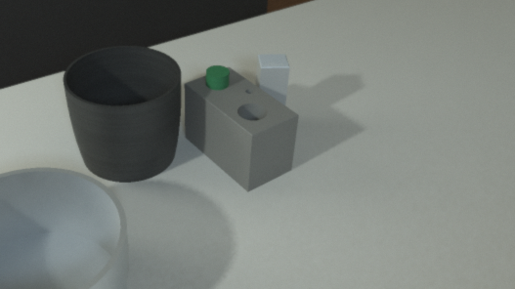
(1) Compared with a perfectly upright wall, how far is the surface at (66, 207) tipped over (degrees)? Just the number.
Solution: 4
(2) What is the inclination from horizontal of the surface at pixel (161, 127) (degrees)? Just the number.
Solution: 87
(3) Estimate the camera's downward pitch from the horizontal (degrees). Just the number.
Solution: 38
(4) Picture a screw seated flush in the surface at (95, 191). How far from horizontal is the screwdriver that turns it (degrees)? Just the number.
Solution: 2
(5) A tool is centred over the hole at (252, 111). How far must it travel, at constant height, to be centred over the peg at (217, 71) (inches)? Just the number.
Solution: 1.6
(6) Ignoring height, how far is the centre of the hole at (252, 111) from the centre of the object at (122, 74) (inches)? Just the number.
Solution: 3.4
